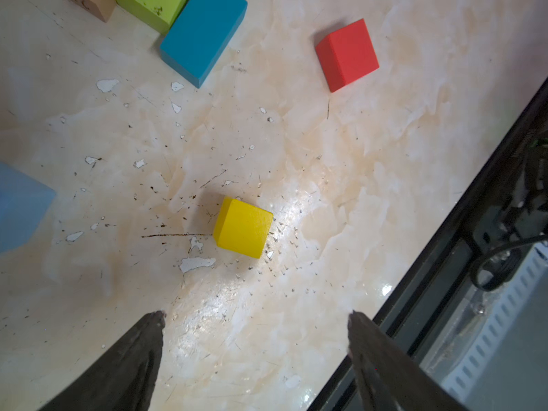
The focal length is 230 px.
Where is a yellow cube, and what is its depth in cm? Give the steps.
Pixel: (242, 232)
Edge pixels: (234, 251), (249, 204)
Span in pixels = sqrt((249 - 234)^2 + (251 - 204)^2) = 49 px
Real span: about 2.5 cm
Depth = focal length * real span / span in pixels = 230 * 2.5 / 49 = 11.7 cm
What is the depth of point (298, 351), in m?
0.165
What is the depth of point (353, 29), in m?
0.142
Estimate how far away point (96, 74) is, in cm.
12.0
